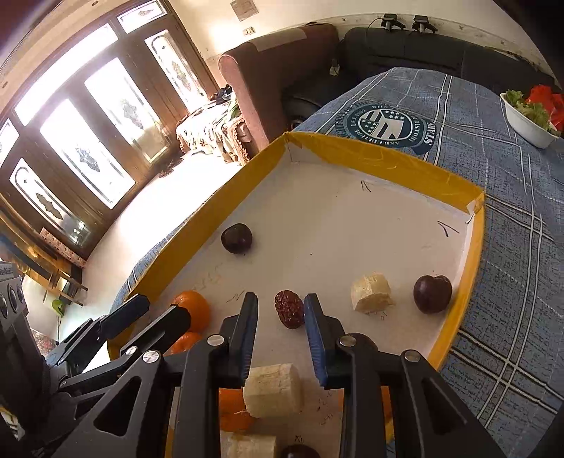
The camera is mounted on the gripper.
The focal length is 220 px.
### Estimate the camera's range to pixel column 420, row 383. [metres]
0.049

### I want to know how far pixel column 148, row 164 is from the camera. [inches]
95.0

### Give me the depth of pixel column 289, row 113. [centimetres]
116.1

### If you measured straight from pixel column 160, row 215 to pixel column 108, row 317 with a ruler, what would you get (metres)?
1.977

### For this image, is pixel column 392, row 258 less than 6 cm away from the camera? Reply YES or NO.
NO

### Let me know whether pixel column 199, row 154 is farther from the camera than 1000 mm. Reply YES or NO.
YES

